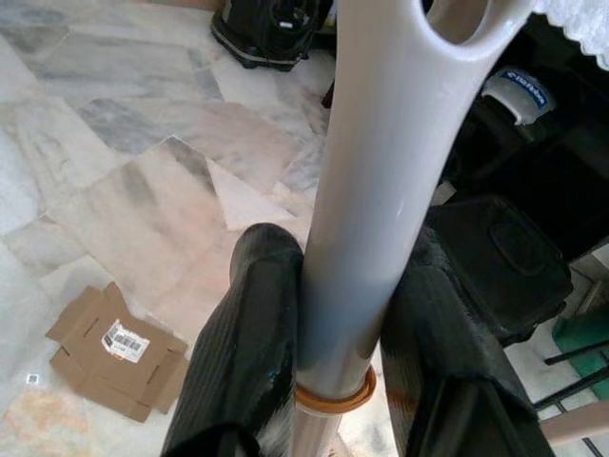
The point at (286, 18) has a depth from the camera of 51.8 in.
In camera coordinates, the point at (554, 113) has a depth of 43.8 in.
The actual distance between the point at (309, 249) and the point at (10, 350) is close to 30.9 in.
Looking through the camera, the point at (140, 407) is about 25.8 in away.
From where the picture was taken, the point at (147, 435) is about 25.8 in away.
The vector from the point at (286, 18) to the point at (528, 90) has a length of 31.9 in.
The point at (554, 113) and the point at (147, 435) sit about 50.9 in from each other.
The point at (309, 249) has a depth from the camera of 3.0 in.
